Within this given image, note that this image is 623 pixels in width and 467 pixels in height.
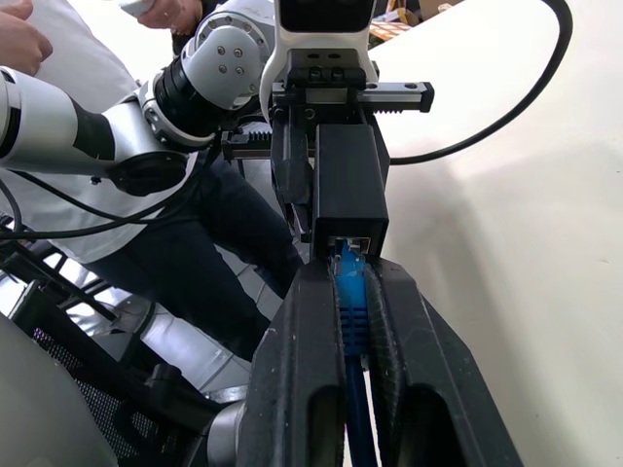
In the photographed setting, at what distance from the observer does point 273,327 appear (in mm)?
70

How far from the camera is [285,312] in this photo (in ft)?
0.235

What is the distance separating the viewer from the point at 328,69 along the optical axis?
0.564 ft

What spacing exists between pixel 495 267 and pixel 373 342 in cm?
20.3

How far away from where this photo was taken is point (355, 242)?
0.103m

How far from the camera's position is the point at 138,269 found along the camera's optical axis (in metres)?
0.735

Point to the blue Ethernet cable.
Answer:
(350, 293)

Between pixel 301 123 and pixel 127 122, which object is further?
pixel 127 122

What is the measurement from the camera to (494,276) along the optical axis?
0.794 ft

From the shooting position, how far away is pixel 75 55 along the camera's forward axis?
0.628 metres

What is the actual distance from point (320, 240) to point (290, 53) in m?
0.111

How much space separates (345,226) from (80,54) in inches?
28.53

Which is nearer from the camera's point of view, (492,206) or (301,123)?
(301,123)

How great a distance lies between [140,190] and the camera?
12.31 inches

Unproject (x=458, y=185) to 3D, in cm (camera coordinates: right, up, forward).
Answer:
(12.2, 3.8, 31.2)

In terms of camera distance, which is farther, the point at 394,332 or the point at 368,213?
the point at 368,213

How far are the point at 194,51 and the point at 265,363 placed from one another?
0.807 feet

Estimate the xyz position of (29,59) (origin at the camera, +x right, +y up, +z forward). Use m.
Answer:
(-0.338, 0.210, 0.461)
